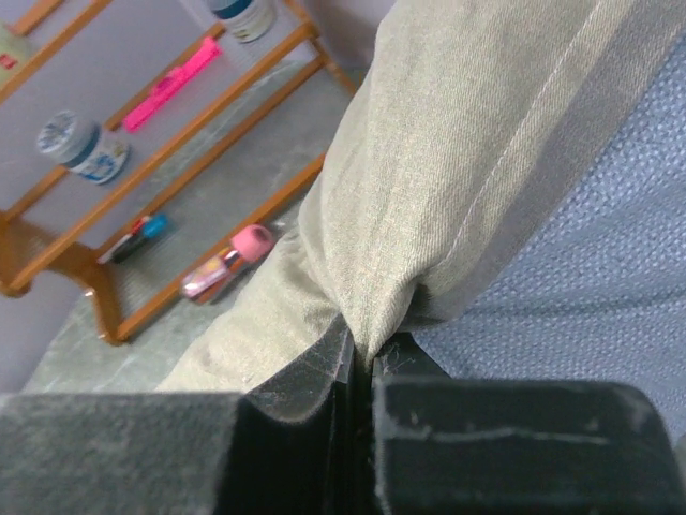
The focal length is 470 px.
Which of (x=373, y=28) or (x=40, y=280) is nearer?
(x=373, y=28)

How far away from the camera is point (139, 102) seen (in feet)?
2.087

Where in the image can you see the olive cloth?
(434, 182)

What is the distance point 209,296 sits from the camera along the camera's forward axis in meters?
0.637

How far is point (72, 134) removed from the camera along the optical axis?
0.550 meters

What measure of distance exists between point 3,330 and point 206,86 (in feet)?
1.639

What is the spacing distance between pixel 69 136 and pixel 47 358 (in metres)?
0.412

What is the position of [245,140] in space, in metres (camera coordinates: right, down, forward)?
(-0.150, -0.185, 0.752)

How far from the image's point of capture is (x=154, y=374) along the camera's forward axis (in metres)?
0.660

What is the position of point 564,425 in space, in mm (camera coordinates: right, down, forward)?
(15, 11, 30)

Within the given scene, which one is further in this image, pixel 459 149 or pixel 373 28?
pixel 373 28

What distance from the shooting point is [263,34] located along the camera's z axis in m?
0.571

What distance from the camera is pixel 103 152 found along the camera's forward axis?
577mm

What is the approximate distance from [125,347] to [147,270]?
0.381 ft

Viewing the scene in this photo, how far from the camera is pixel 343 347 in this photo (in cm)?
10.3

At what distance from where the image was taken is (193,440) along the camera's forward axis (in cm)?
3.2

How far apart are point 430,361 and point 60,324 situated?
869mm

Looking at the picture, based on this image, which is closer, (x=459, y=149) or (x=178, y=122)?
(x=459, y=149)
